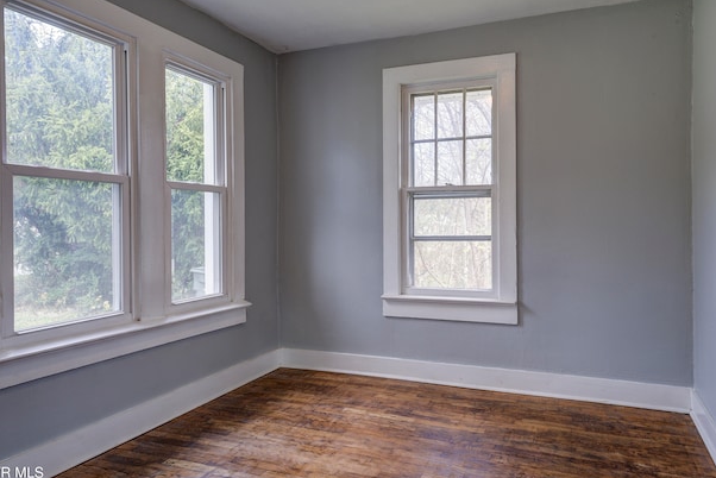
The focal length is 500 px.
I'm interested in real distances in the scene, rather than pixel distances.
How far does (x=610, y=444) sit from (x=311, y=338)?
2.30 m

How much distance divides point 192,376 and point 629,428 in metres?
2.67

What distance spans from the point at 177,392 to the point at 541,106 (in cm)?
304

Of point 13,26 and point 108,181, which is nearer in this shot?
point 13,26

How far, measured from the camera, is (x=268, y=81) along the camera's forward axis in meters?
4.10

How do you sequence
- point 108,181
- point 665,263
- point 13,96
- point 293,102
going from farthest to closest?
point 293,102 > point 665,263 > point 108,181 > point 13,96

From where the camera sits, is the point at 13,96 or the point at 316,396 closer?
the point at 13,96

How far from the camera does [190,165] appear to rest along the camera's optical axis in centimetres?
330

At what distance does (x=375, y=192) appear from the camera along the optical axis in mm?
3912

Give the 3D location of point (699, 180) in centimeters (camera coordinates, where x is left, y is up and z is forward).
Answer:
(-199, 34, 291)

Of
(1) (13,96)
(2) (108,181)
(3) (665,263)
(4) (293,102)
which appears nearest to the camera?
(1) (13,96)

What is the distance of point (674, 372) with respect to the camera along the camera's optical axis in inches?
124

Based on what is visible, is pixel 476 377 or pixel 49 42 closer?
pixel 49 42

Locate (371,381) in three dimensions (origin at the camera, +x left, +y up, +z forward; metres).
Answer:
(-0.10, -1.08, 3.79)

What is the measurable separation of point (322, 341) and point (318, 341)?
43mm

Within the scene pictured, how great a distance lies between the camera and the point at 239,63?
146 inches

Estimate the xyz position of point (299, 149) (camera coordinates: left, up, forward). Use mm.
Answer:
(488, 744, 4168)

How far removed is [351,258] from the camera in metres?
4.00

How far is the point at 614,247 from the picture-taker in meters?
3.27

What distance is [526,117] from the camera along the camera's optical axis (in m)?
3.47

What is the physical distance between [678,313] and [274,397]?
8.80ft

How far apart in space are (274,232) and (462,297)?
163 cm

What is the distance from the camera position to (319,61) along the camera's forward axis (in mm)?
4081
